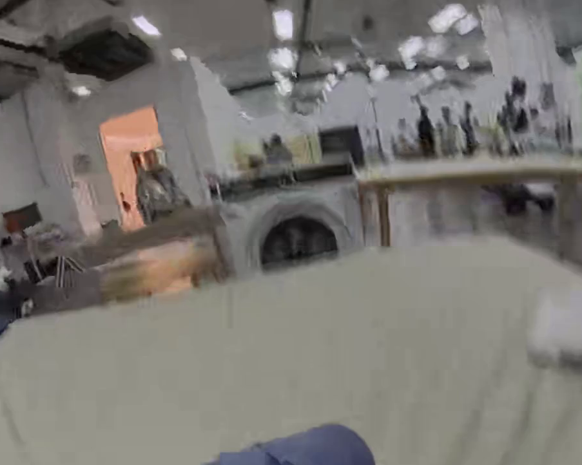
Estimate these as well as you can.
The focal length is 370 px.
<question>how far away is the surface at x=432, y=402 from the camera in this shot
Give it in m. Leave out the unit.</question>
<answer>0.425</answer>
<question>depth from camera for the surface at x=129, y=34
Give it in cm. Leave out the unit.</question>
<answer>509.1</answer>
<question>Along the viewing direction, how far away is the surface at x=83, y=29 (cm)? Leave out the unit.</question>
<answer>440.4</answer>
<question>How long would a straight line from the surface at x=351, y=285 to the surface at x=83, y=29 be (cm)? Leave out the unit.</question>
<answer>568.6</answer>
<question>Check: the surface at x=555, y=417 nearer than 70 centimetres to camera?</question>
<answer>yes</answer>
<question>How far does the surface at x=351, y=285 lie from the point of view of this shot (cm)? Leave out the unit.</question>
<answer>88.0</answer>
